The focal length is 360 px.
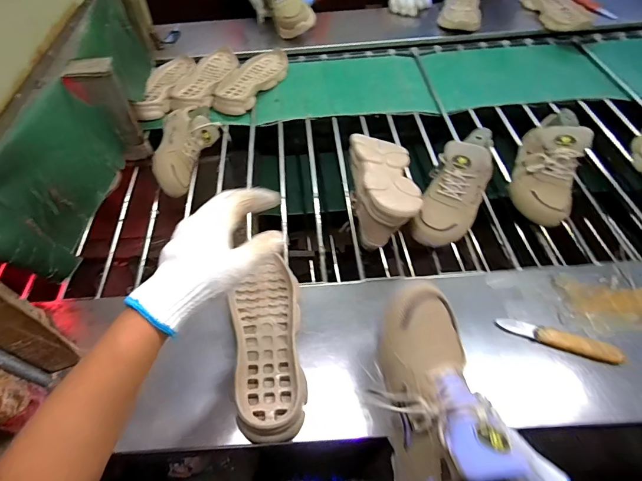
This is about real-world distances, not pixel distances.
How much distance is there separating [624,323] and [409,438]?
435 millimetres

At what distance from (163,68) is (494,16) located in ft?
3.794

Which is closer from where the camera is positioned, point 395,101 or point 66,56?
point 66,56

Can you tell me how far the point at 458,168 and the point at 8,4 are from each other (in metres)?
0.834

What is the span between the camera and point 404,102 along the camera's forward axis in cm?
99.3

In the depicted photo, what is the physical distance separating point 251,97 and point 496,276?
736mm

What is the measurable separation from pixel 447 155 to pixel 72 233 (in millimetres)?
726

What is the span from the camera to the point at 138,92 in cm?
92.8

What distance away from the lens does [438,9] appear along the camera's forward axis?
4.000 feet

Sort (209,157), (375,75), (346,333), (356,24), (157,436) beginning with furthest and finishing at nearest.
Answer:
(356,24), (375,75), (157,436), (209,157), (346,333)

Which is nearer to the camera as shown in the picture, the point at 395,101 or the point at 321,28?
the point at 395,101

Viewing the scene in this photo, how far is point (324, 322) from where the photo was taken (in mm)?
582

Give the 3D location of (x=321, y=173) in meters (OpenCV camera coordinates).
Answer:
(-0.004, -0.230, 1.233)

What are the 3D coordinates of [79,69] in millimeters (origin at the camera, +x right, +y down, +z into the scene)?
(-470, -332, 655)

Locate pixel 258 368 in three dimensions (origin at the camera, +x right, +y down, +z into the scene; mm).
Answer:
(-92, 185, 510)

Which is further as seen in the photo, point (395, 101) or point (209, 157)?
point (395, 101)

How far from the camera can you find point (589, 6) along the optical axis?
3.906 feet

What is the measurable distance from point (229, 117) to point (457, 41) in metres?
0.782

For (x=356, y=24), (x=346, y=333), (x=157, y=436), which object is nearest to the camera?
(x=346, y=333)

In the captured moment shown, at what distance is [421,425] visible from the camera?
362 millimetres

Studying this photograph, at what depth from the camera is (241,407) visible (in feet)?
1.489

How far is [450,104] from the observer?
0.994 meters

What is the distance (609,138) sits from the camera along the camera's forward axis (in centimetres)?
91.5
